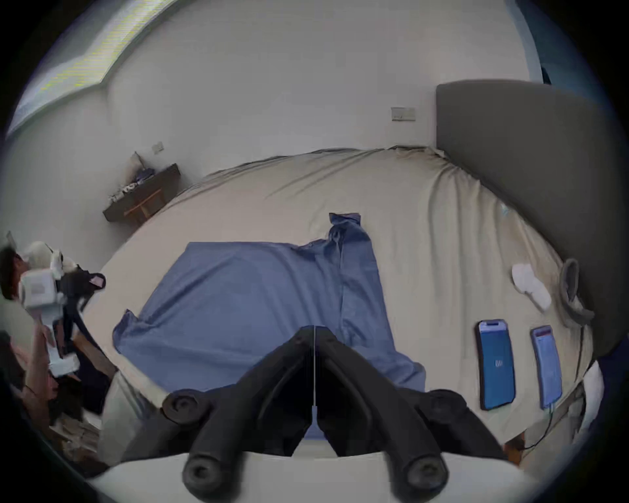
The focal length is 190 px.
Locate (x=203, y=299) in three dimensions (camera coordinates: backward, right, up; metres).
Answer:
(-0.354, -0.241, -0.104)

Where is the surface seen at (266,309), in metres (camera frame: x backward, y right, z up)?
(-0.313, -0.084, -0.102)

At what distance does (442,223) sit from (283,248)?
42.0 centimetres

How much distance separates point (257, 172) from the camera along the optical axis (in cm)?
107.9

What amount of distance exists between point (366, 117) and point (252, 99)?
0.826 meters

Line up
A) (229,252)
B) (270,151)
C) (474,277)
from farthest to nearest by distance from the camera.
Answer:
(270,151)
(229,252)
(474,277)

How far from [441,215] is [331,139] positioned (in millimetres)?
1037

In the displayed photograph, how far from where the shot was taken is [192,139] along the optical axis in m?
1.223

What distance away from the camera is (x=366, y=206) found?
1.770 feet

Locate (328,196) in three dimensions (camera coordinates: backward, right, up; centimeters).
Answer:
(-63.3, 4.8, 19.5)

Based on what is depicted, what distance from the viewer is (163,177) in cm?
126.4

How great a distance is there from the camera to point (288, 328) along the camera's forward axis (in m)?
0.276

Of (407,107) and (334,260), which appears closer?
(334,260)

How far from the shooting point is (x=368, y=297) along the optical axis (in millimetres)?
300

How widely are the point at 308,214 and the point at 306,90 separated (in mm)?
1047

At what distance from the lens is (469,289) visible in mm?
271

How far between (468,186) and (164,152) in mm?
2373

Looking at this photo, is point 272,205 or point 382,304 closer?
point 382,304

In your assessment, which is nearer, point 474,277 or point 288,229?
point 474,277

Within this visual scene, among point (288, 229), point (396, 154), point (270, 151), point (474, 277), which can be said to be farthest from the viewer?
point (270, 151)

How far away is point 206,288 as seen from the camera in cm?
37.5

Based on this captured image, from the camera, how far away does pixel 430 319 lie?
0.254 m

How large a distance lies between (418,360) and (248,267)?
0.372 meters
